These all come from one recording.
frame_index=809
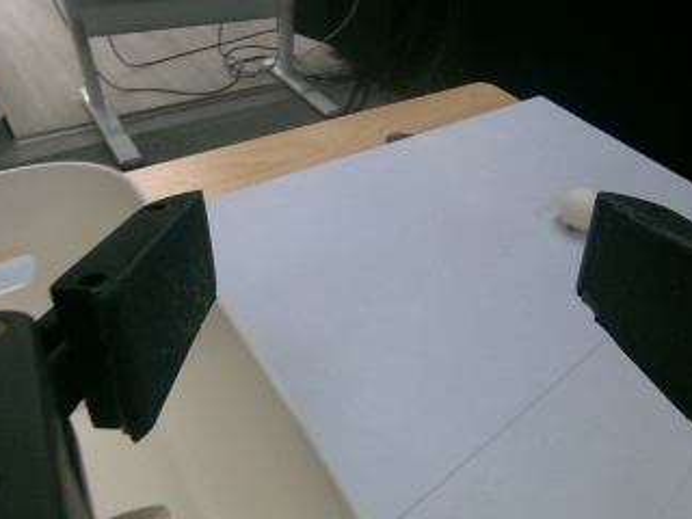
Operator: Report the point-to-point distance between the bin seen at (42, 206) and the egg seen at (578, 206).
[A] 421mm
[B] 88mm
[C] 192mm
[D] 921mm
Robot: [A] 421mm
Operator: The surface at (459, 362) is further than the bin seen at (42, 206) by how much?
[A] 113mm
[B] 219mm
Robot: [A] 113mm
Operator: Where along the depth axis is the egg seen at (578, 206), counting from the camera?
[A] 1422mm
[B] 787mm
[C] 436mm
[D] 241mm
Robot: [C] 436mm
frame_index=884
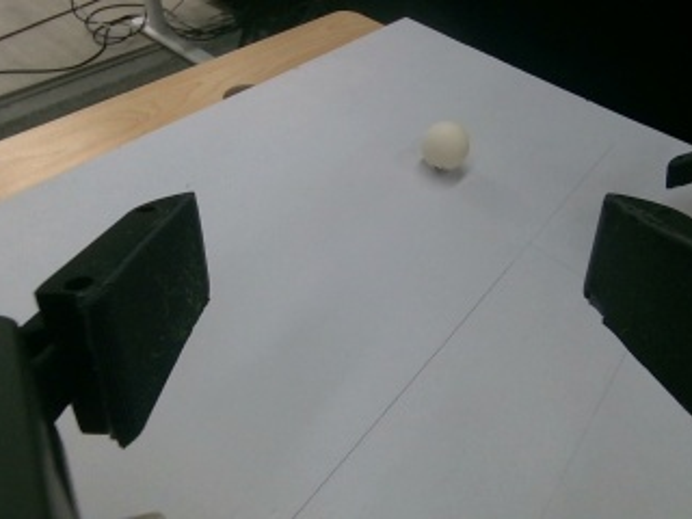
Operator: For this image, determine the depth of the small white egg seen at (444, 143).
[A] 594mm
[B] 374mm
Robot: [B] 374mm
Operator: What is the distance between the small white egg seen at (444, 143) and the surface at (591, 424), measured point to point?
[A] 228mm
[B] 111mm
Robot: [A] 228mm
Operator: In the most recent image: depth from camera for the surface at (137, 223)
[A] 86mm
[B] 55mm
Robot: [A] 86mm
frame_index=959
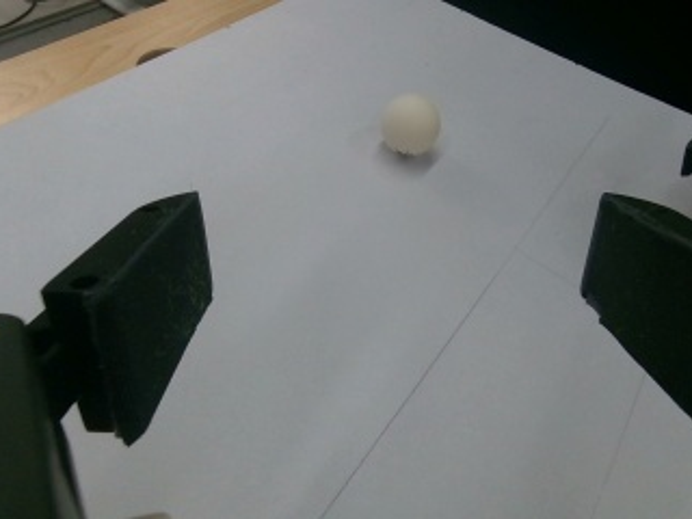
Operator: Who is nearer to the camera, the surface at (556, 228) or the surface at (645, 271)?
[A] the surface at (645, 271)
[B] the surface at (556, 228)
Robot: [A] the surface at (645, 271)
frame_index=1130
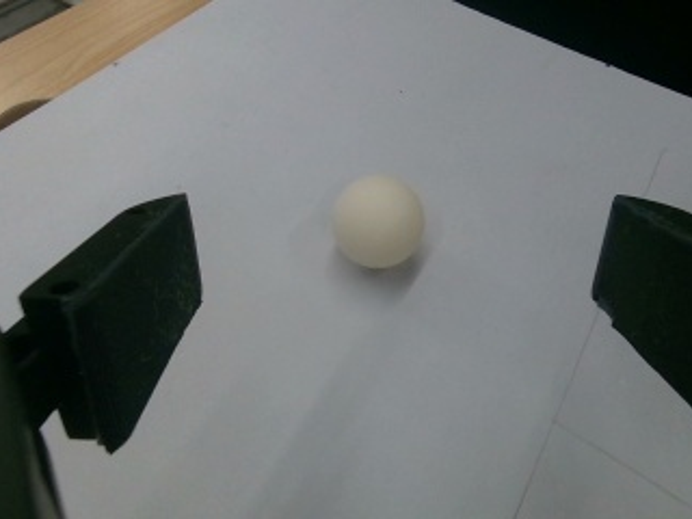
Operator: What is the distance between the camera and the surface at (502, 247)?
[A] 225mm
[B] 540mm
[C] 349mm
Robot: [A] 225mm
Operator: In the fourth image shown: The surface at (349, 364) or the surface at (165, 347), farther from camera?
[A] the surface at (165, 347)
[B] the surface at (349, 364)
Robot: [B] the surface at (349, 364)
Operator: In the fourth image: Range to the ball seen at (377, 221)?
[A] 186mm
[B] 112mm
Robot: [A] 186mm
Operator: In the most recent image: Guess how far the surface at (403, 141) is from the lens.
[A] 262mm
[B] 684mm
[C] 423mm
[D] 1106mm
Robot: [A] 262mm
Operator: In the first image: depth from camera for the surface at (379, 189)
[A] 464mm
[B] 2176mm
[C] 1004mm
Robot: [A] 464mm
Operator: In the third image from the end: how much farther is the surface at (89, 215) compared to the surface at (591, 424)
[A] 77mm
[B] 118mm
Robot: [A] 77mm
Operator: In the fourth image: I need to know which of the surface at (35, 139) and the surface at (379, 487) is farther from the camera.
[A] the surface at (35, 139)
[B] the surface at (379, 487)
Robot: [A] the surface at (35, 139)
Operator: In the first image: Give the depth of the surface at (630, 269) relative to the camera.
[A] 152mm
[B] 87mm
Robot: [B] 87mm
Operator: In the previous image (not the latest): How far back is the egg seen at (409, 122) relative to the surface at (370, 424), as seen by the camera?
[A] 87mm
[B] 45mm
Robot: [A] 87mm
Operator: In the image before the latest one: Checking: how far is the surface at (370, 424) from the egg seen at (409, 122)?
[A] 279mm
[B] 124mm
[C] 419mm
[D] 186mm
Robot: [D] 186mm
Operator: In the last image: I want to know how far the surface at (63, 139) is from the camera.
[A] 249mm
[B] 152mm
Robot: [A] 249mm
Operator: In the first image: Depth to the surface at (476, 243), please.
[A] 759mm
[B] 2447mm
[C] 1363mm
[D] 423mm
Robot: [D] 423mm
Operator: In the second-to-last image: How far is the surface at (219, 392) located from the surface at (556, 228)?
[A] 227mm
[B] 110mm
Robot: [A] 227mm
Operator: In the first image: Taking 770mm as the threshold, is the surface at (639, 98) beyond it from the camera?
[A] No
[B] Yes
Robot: [B] Yes
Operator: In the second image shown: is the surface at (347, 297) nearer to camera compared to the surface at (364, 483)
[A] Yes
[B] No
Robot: [B] No
